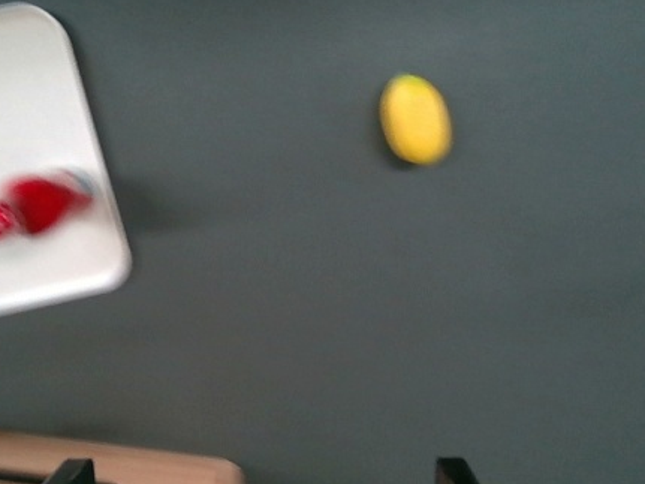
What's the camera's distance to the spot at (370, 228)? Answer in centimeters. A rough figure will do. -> 59 cm
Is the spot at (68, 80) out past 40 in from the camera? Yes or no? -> no
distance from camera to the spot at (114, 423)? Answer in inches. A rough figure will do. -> 23 in
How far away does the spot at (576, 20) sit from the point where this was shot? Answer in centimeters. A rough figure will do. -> 58 cm
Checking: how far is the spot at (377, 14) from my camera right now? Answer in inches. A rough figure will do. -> 22 in
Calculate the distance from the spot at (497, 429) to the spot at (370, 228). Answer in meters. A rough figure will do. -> 0.28 m
